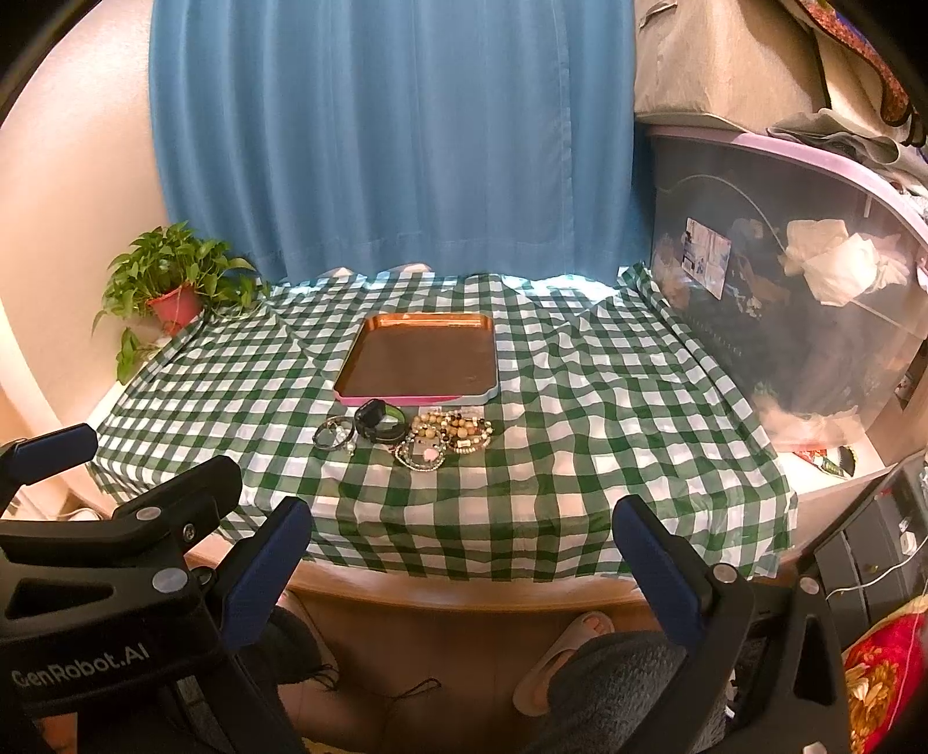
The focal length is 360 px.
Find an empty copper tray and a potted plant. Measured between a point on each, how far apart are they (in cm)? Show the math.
Empty copper tray: pixel (426, 321), depth ≈ 69.9 cm
Potted plant: pixel (171, 285), depth ≈ 64.0 cm
Gap in the image plane ≈ 66.6 cm
Depth gap = 69.9 - 64.0 = 5.9 cm
Straight-line distance = sqrt(gap in the image plane^2 + depth gap^2) = sqrt(66.6^2 + 5.9^2) = 66.9 cm
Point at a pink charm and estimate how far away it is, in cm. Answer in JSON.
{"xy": [426, 453], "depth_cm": 44.3}
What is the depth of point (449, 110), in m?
0.566
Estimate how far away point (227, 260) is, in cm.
70.7
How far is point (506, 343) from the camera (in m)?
0.638
